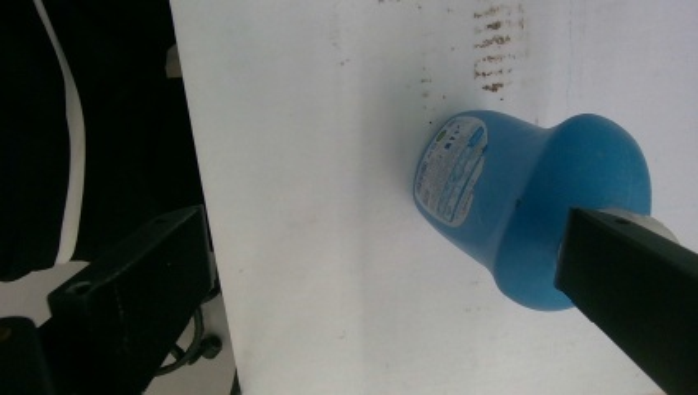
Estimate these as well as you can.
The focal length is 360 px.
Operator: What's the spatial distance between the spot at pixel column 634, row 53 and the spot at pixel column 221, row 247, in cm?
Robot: 36.7 cm
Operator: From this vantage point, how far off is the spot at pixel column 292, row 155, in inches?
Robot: 11.2 in
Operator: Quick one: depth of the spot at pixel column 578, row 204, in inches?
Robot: 5.3 in
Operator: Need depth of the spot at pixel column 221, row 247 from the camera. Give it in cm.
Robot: 29.9 cm
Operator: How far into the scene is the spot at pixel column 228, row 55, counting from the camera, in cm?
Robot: 26.7 cm
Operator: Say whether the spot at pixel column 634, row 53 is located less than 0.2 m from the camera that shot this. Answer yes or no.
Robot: no
